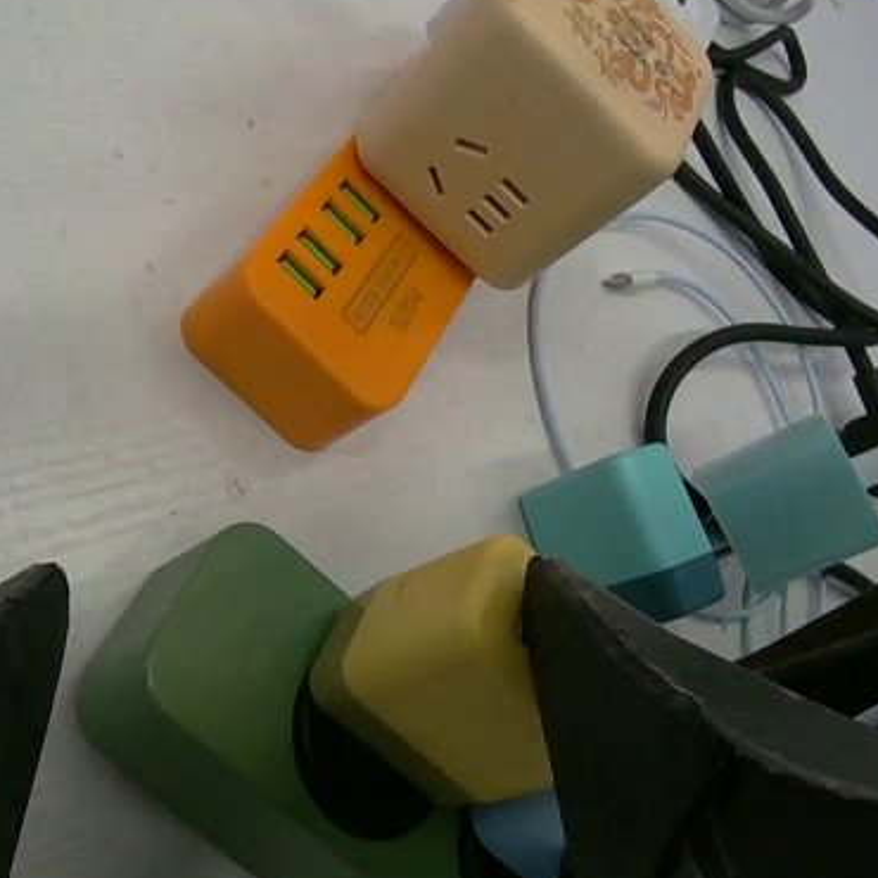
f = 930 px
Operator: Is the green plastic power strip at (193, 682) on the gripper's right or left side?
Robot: left
